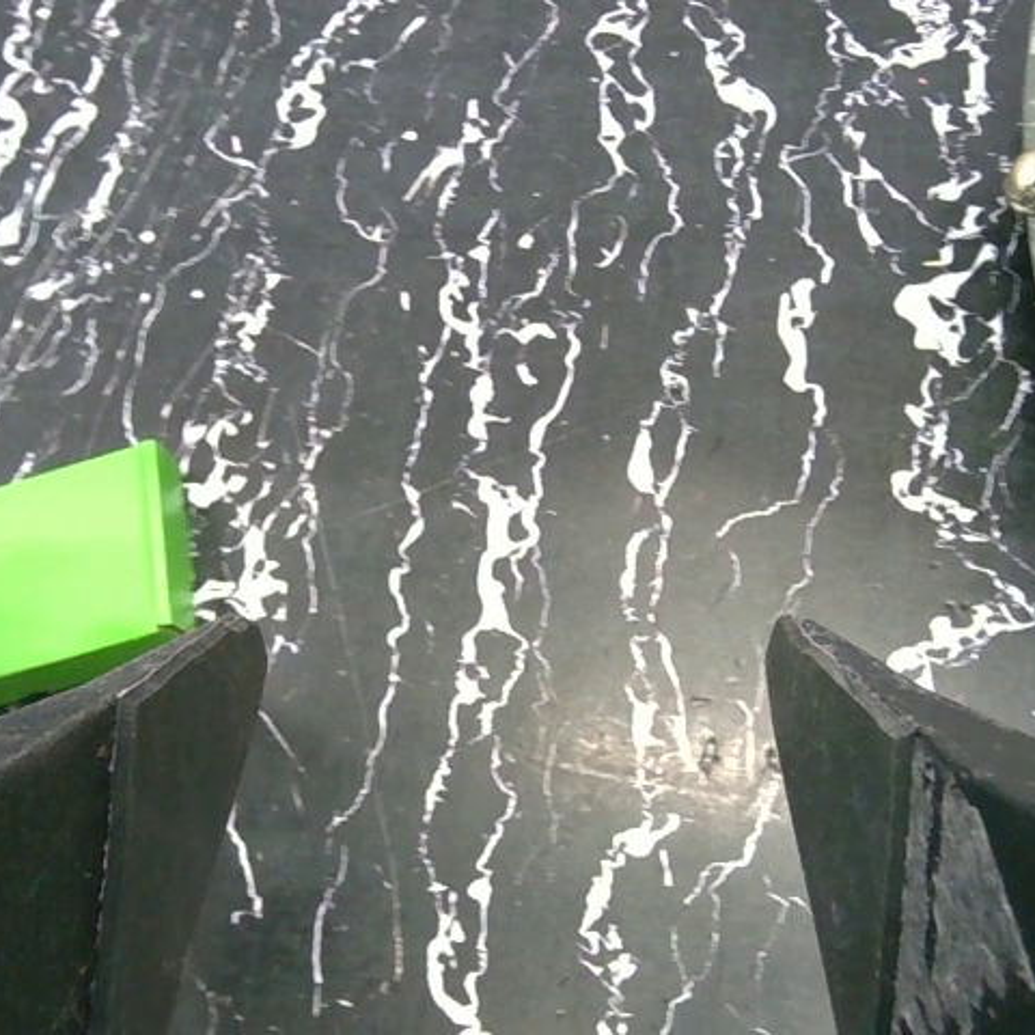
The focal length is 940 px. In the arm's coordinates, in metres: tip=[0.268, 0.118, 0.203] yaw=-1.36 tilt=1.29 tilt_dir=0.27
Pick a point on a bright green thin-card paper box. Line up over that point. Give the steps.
Bright green thin-card paper box: at (33, 591)
Spot straight below the gripper: (635, 795)
Gap right in the picture ≈ -0.225 m
Gap up in the picture ≈ 0.078 m
Picture right, in the arm's axes = (cos(yaw), sin(yaw)) = (cos(-1.36), sin(-1.36)) = (0.209, -0.978)
Picture up, in the arm's axes = (-sin(yaw), cos(yaw)) = (0.978, 0.209)
Move = gap right × picture right + gap up × picture up = -0.225 × (0.209, -0.978) + 0.078 × (0.978, 0.209) = (0.029, 0.236) m
Target = tip + move = (0.268, 0.118) + (0.029, 0.236) = (0.297, 0.354) m
Distance to move = √(0.029² + 0.236²) = 0.238 m
Lined up before the move (within 0.02 m)? 0.238 ≥ 0.02, so no
